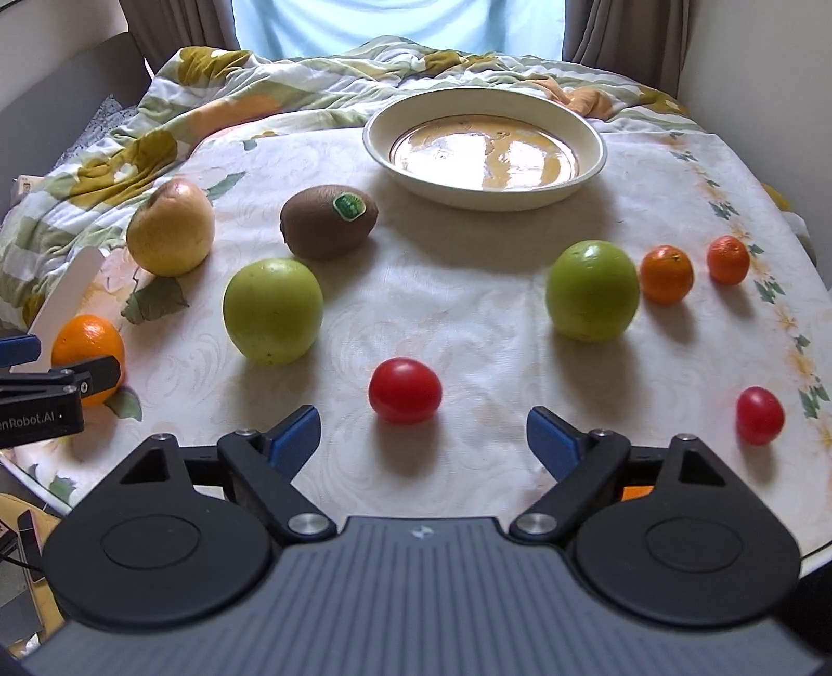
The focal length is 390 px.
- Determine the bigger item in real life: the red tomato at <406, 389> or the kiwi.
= kiwi
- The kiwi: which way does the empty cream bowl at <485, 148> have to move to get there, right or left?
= left
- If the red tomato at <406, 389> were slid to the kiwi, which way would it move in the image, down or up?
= up
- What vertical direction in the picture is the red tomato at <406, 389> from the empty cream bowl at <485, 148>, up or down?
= down
